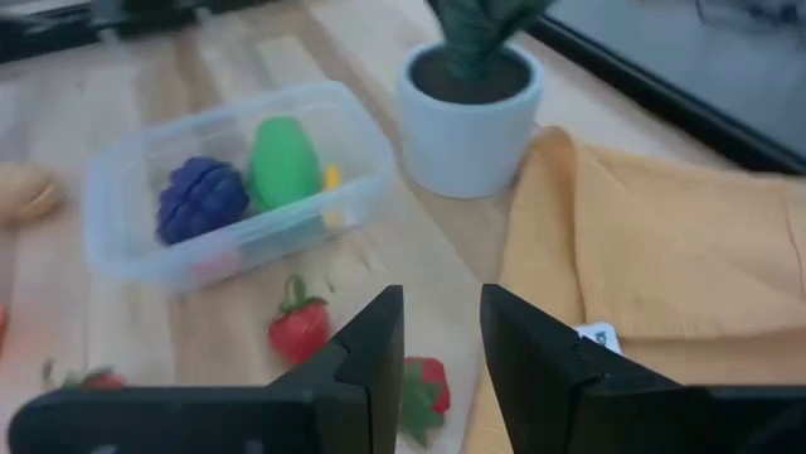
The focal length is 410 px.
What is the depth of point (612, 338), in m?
0.210
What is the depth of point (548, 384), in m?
0.067
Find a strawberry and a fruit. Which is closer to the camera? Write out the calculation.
Strawberry: pixel (300, 325), depth ≈ 20.6 cm
Fruit: pixel (205, 199), depth ≈ 24.9 cm
Compare the depths: 20.6 < 24.9
Answer: strawberry
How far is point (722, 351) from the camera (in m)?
0.202
